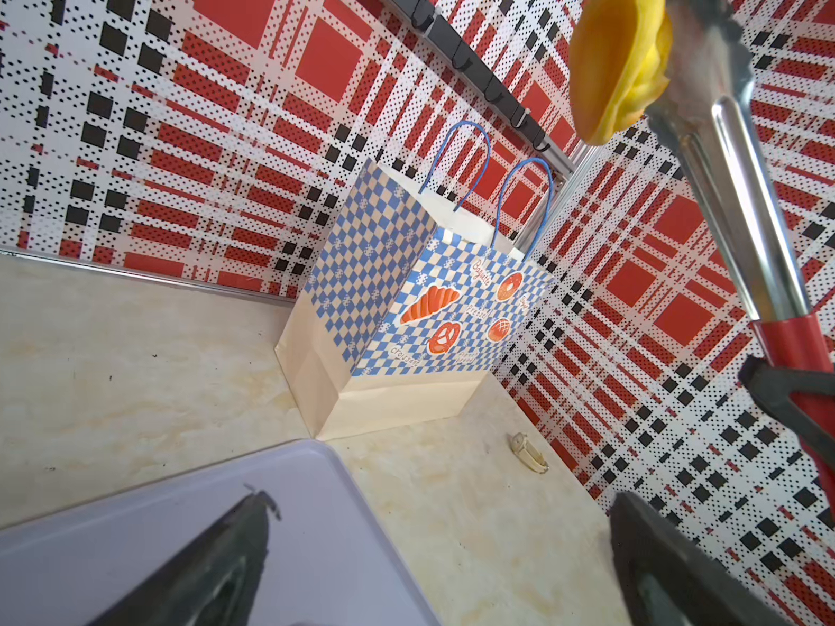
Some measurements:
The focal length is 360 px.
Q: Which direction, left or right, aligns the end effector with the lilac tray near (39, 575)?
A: left
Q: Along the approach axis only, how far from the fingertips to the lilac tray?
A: approx. 0.070 m
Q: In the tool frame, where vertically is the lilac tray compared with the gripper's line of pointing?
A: 0.146 m down
